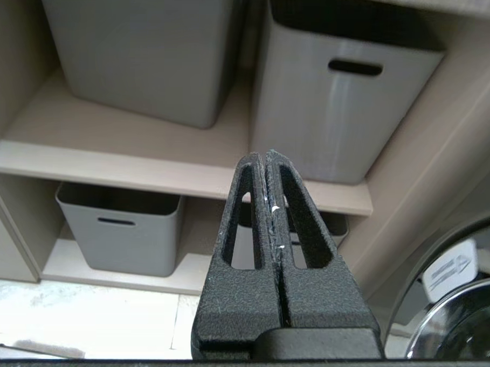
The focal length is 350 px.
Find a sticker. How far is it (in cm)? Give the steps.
Position in the image: (452, 270)
Edges: (442, 254), (460, 285)
Size in the image = √((460 − 442)² + (285 − 254)²) = 36 px
Actual size ≈ 4.2 cm
Distance from the camera = focal length × actual size ÷ size in the image = 350 × 4.2 ÷ 36 = 40.8 cm
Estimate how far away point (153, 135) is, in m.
0.716
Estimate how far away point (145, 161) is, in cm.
66.6
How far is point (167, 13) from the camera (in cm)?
55.8
